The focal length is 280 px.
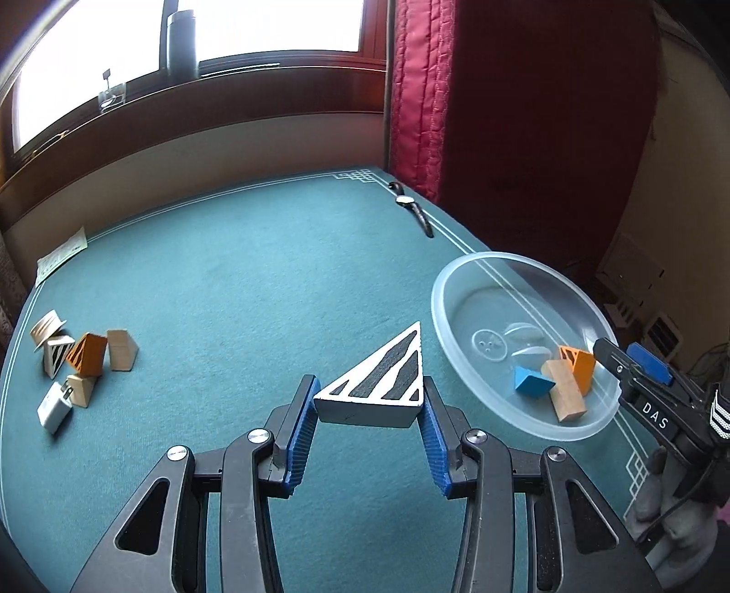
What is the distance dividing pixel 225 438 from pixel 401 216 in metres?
0.371

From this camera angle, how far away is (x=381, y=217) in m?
0.404

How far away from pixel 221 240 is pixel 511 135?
0.528 metres

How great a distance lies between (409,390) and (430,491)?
112 mm

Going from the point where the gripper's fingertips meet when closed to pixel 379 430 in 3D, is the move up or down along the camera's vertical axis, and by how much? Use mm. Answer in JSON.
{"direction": "down", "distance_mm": 53}

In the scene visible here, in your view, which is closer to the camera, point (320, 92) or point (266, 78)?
point (266, 78)

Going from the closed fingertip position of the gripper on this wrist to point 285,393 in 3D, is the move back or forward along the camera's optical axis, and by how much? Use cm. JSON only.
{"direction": "forward", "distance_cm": 7.2}

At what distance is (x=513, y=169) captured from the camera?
458 mm

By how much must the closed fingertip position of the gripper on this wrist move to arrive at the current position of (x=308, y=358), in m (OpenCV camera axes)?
(-0.047, 0.006, 0.097)

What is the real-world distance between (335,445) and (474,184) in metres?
0.474

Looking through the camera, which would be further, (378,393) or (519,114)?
(519,114)

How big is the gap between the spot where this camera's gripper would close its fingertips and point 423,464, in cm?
9.4

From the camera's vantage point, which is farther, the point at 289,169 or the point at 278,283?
the point at 289,169

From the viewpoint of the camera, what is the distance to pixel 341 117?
511 mm

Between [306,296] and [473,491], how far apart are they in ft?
0.789

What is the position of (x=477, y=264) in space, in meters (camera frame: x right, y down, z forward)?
(0.128, -0.051, 0.302)

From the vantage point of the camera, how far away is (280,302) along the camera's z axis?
0.880ft

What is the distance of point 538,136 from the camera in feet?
1.395

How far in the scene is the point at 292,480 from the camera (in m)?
0.067

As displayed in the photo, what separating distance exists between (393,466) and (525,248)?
2.324ft

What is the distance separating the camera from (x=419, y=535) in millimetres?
135

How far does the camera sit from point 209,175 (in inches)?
18.31

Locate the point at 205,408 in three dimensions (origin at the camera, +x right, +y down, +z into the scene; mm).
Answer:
(-124, 78, 183)

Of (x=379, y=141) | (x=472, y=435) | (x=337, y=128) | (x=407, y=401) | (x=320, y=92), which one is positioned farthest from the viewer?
(x=379, y=141)

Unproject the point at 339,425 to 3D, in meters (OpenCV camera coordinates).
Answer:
(-0.018, 0.084, 0.189)

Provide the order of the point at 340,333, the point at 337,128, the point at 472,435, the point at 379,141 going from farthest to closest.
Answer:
the point at 379,141 → the point at 337,128 → the point at 340,333 → the point at 472,435

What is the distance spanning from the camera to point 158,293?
260mm
